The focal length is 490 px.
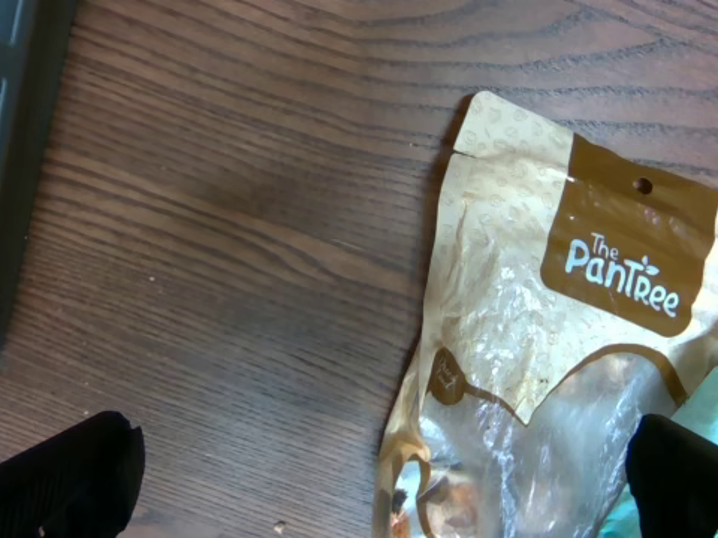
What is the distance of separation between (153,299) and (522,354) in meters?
0.163

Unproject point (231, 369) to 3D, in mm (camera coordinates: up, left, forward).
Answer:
(-48, 60, 230)

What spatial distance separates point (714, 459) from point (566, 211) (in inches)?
4.77

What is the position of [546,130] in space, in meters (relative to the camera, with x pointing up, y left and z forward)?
(0.054, -0.074, 0.189)

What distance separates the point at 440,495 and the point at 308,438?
67mm

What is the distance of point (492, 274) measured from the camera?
0.176 m

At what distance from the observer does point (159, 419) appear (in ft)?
0.783

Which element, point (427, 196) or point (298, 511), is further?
point (298, 511)

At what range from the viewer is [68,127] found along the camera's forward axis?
0.211 meters

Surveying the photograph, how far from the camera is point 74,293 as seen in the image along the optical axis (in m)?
0.227

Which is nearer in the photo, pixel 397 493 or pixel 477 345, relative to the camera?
pixel 477 345

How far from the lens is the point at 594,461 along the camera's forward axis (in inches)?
7.52

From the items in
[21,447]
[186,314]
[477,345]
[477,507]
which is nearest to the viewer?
[477,345]

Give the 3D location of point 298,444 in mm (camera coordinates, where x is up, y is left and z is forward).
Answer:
(-85, 29, 236)

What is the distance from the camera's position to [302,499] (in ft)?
0.795

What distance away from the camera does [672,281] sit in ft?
0.609

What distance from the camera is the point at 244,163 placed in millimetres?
209

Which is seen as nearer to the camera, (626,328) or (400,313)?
(626,328)

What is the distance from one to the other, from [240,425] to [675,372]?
196 millimetres

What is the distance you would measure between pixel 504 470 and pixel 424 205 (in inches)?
4.39

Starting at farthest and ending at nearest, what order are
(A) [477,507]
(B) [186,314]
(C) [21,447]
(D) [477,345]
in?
1. (C) [21,447]
2. (B) [186,314]
3. (A) [477,507]
4. (D) [477,345]

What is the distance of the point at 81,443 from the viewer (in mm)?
79

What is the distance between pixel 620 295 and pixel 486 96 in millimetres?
92
